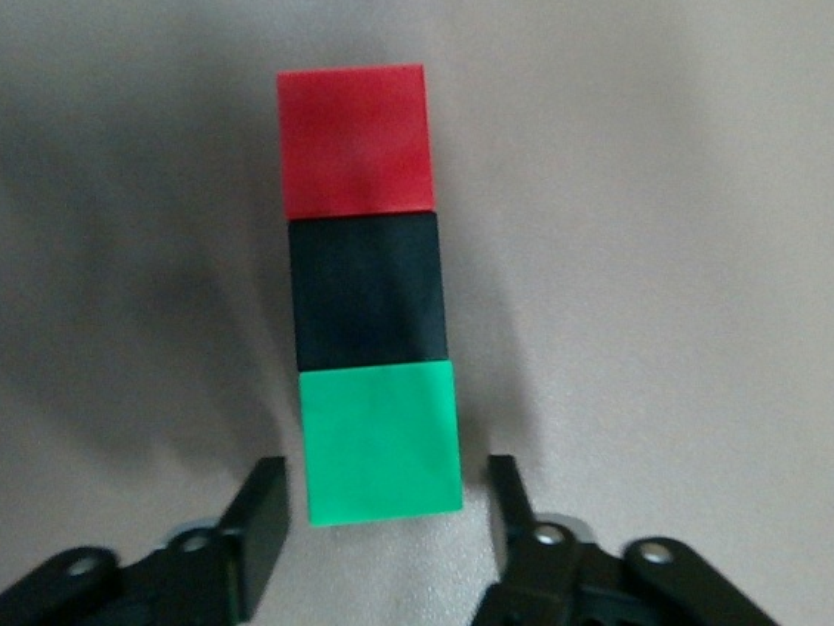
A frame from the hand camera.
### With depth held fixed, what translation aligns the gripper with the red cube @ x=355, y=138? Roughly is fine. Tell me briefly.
About 0 cm left and 9 cm up.

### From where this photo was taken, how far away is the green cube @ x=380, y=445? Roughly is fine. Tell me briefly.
About 12 cm.

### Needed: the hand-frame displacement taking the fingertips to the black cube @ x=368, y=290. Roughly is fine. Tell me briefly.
0 cm left, 6 cm up and 3 cm back, gripper frame.

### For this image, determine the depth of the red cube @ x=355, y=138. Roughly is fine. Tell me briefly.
Looks like 13 cm.

